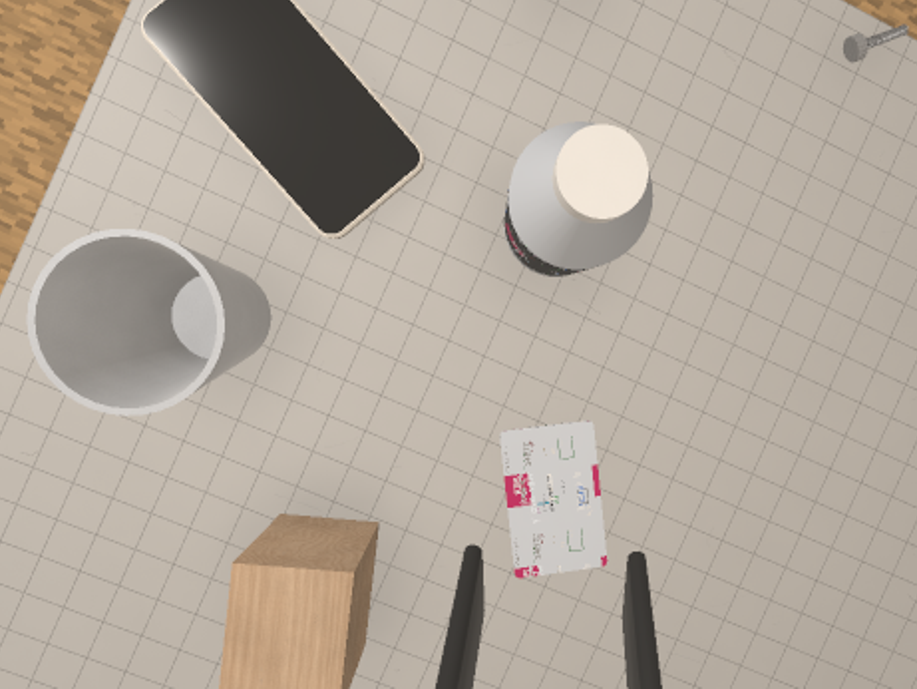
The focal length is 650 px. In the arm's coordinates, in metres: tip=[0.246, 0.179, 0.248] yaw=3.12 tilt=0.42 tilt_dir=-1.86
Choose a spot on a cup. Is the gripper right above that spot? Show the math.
Cup: at (140, 321)
Going straight down, the gripper lands at: (513, 397)
Offset right in the image ≈ -0.186 m
Offset up in the image ≈ 0.039 m
Image right, in the arm's axes = (cos(yaw), sin(yaw)) = (cos(3.12), sin(3.12)) = (-1.000, 0.022)
Image up, in the arm's axes = (-sin(yaw), cos(yaw)) = (-0.022, -1.000)
Move = offset right * image right + offset up * image up = -0.186 * (-1.000, 0.022) + 0.039 * (-0.022, -1.000) = (0.185, -0.043) m
Target = tip + move = (0.246, 0.179) + (0.185, -0.043) = (0.431, 0.136) m
Distance to move = sqrt(0.185^2 + (-0.043)^2) = 0.190 m
Lined up (within 0.02 m)? 0.190 >= 0.02, so no
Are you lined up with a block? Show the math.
Block: at (299, 604)
Going straight down, the gripper lands at: (513, 397)
Offset right in the image ≈ -0.097 m
Offset up in the image ≈ -0.086 m
Image right, in the arm's axes = (cos(yaw), sin(yaw)) = (cos(3.12), sin(3.12)) = (-1.000, 0.022)
Image up, in the arm's axes = (-sin(yaw), cos(yaw)) = (-0.022, -1.000)
Move = offset right * image right + offset up * image up = -0.097 * (-1.000, 0.022) + (-0.086) * (-0.022, -1.000) = (0.099, 0.084) m
Target = tip + move = (0.246, 0.179) + (0.099, 0.084) = (0.345, 0.263) m
Distance to move = sqrt(0.099^2 + 0.084^2) = 0.130 m
Lined up (within 0.02 m)? 0.130 >= 0.02, so no
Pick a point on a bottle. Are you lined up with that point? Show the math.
Bottle: at (585, 190)
Going straight down, the gripper lands at: (513, 397)
Offset right in the image ≈ 0.015 m
Offset up in the image ≈ 0.092 m
Image right, in the arm's axes = (cos(yaw), sin(yaw)) = (cos(3.12), sin(3.12)) = (-1.000, 0.022)
Image up, in the arm's axes = (-sin(yaw), cos(yaw)) = (-0.022, -1.000)
Move = offset right * image right + offset up * image up = 0.015 * (-1.000, 0.022) + 0.092 * (-0.022, -1.000) = (-0.017, -0.092) m
Target = tip + move = (0.246, 0.179) + (-0.017, -0.092) = (0.229, 0.087) m
Distance to move = sqrt((-0.017)^2 + (-0.092)^2) = 0.094 m
Lined up (within 0.02 m)? 0.094 >= 0.02, so no
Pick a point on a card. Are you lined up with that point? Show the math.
Card: at (553, 498)
Going straight down, the gripper lands at: (513, 397)
Offset right in the image ≈ 0.024 m
Offset up in the image ≈ -0.057 m
Image right, in the arm's axes = (cos(yaw), sin(yaw)) = (cos(3.12), sin(3.12)) = (-1.000, 0.022)
Image up, in the arm's axes = (-sin(yaw), cos(yaw)) = (-0.022, -1.000)
Move = offset right * image right + offset up * image up = 0.024 * (-1.000, 0.022) + (-0.057) * (-0.022, -1.000) = (-0.023, 0.058) m
Target = tip + move = (0.246, 0.179) + (-0.023, 0.058) = (0.223, 0.237) m
Distance to move = sqrt((-0.023)^2 + 0.058^2) = 0.062 m
Lined up (within 0.02 m)? 0.062 >= 0.02, so no
